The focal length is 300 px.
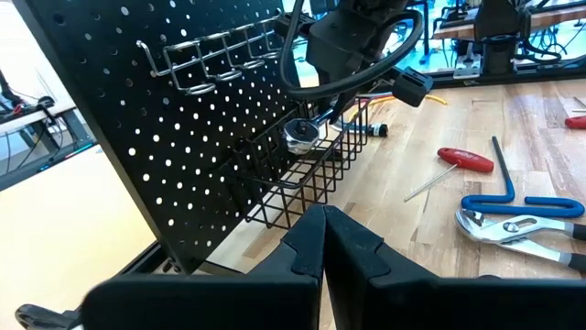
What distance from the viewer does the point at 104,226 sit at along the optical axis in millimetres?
513

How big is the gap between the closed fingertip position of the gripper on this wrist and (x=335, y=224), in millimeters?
22

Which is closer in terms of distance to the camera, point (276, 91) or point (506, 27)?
point (276, 91)

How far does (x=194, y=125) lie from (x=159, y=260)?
19.8 cm

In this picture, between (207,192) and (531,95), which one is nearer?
(207,192)

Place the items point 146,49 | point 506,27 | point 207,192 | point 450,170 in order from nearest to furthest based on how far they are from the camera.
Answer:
point 146,49, point 207,192, point 450,170, point 506,27

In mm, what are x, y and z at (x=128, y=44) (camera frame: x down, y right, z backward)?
(-109, -146, -256)

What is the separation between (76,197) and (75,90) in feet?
1.86

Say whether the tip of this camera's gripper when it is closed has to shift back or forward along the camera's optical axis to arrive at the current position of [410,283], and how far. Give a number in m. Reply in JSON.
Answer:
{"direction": "back", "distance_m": 0.068}

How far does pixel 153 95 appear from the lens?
280mm

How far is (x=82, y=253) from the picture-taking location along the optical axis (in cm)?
45.7

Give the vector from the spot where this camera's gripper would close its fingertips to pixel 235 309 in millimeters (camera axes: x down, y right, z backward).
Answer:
(-2, -17, 74)

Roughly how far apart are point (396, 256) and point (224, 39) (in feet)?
1.13

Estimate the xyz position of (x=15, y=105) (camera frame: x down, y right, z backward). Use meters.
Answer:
(-0.588, -2.607, -2.729)

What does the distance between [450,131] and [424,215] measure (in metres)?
0.24

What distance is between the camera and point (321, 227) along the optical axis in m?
0.09

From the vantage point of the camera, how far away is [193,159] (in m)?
0.33

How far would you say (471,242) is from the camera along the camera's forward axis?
32.3 centimetres

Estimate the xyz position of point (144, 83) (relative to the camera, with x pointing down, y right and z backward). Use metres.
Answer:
(-0.078, -0.139, -0.271)

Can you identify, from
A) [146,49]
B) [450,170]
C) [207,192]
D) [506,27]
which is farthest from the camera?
[506,27]

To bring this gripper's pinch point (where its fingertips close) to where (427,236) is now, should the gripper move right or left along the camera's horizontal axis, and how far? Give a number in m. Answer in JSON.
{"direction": "right", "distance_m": 0.143}

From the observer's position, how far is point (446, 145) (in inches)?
19.55

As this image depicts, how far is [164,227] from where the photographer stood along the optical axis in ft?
0.99

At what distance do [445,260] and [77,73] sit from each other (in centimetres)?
37.8

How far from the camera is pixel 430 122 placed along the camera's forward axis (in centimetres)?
59.2

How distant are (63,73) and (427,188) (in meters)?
0.42

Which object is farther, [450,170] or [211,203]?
[450,170]
